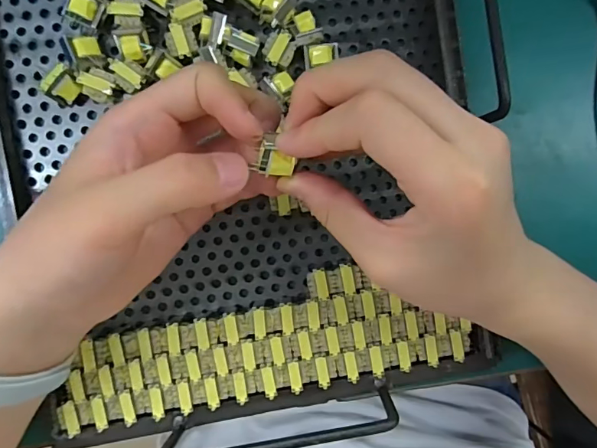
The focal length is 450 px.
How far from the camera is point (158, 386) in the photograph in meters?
0.276

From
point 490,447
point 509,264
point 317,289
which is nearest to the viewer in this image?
point 509,264

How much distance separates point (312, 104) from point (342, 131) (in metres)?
0.023

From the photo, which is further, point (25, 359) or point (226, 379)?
point (226, 379)

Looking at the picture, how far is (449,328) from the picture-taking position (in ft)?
0.887

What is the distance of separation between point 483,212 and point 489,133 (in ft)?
0.096

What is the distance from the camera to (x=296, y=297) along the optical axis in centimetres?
28.5

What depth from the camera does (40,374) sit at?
0.225m

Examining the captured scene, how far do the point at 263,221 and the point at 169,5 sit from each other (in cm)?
13.3

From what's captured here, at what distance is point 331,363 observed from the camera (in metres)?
0.275

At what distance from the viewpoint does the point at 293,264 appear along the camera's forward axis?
0.937 ft

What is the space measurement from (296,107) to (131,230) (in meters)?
0.076

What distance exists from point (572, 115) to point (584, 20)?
2.40 inches

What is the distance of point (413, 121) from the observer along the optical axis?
0.149m

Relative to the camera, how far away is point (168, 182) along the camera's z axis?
0.170 metres

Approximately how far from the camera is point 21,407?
0.771 feet

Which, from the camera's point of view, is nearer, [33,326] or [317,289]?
[33,326]

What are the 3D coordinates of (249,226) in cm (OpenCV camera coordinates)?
(-2.9, 0.1, 28.5)

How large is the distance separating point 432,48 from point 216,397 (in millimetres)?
249

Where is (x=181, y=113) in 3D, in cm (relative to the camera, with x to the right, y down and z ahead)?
(-4.8, -4.6, 19.7)

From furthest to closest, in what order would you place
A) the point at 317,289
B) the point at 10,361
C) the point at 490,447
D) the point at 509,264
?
the point at 490,447
the point at 317,289
the point at 10,361
the point at 509,264

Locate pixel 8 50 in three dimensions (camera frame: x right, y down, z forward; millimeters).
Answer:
(-167, -101, 281)

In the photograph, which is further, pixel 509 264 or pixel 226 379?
pixel 226 379
